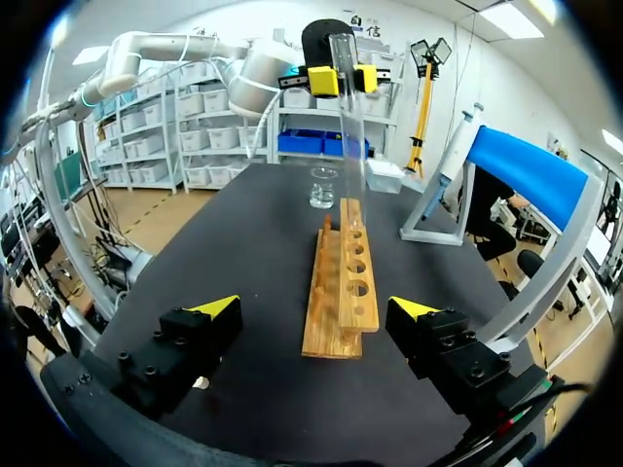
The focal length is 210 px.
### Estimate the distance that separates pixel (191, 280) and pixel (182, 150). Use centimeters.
approx. 230.6 centimeters

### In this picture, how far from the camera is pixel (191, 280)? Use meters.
approx. 0.276 meters

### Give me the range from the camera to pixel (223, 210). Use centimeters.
approx. 45.9 centimeters

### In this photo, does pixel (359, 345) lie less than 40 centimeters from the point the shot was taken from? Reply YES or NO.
YES

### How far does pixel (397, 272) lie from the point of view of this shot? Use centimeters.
approx. 32.4 centimeters

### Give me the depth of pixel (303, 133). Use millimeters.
approx. 2102 millimeters

